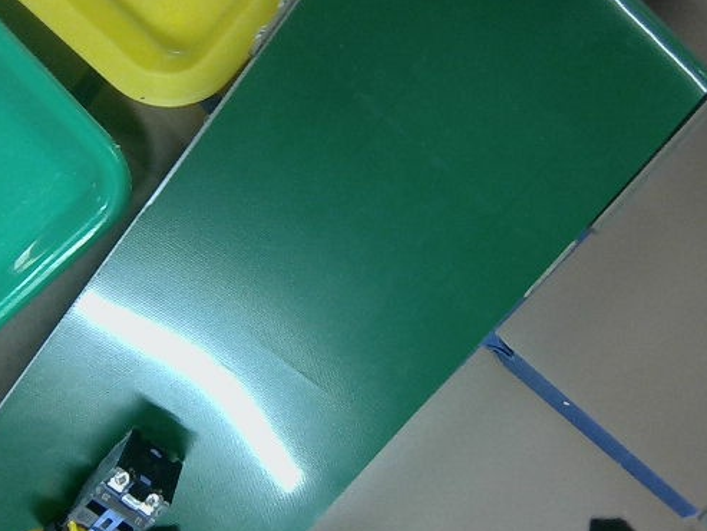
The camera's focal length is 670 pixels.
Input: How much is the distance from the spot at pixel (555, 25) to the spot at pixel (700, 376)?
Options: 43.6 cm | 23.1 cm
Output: 23.1 cm
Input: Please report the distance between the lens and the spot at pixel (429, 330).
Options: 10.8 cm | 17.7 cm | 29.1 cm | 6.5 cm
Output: 29.1 cm
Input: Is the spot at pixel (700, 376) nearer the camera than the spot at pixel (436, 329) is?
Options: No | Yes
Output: No
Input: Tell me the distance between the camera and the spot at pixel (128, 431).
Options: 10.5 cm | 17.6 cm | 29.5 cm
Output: 29.5 cm
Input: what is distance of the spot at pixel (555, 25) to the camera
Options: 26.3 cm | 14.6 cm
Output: 26.3 cm
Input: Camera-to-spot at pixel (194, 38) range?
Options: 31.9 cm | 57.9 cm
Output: 31.9 cm
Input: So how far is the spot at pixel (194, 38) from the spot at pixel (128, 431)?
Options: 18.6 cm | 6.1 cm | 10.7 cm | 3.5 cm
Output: 18.6 cm
